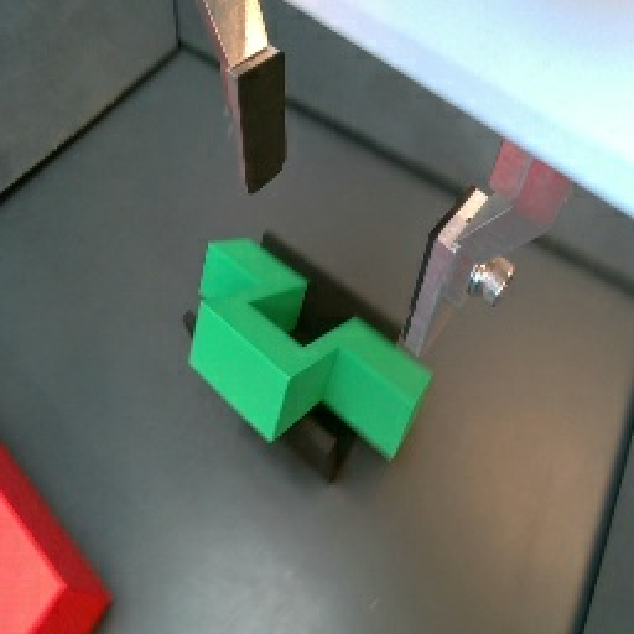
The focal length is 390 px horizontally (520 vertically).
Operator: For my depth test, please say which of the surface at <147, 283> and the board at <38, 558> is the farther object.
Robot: Farther: the surface at <147, 283>
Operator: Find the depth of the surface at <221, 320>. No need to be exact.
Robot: Roughly 20 cm from the viewpoint.
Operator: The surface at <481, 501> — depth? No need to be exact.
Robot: That's 25 cm.
